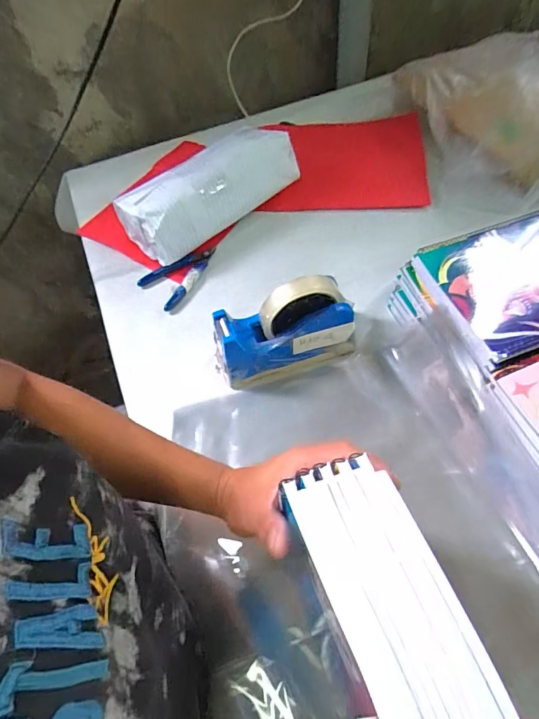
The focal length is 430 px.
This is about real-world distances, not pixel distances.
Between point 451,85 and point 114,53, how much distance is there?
53.9 centimetres

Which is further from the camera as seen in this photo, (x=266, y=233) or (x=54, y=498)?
(x=266, y=233)

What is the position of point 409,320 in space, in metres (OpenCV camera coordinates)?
(0.168, -0.046, 0.518)

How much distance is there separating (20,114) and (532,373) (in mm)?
875

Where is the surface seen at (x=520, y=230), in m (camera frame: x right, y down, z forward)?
(0.286, -0.147, 0.489)

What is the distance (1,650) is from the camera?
15.2 cm

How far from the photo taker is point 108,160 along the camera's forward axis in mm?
762

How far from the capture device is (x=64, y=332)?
45.24 inches

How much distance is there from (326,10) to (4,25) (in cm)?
56.4

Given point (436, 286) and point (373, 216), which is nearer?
point (436, 286)

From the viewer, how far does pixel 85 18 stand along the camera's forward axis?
0.739 m

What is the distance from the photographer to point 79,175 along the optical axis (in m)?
0.751

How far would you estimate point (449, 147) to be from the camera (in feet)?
2.217

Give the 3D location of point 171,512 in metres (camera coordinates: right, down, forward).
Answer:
(-0.102, 0.160, 0.448)

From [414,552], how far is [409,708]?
0.223ft

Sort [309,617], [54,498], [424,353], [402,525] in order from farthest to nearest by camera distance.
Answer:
[424,353]
[309,617]
[402,525]
[54,498]

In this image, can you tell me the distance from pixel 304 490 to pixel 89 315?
3.360ft

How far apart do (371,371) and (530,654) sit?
11.66 inches

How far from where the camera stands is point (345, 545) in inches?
9.45

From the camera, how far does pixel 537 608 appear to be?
1.243 feet

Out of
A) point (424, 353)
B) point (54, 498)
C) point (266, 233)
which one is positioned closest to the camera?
point (54, 498)

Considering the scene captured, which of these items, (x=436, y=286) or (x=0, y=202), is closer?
(x=436, y=286)

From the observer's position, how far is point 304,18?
800 mm
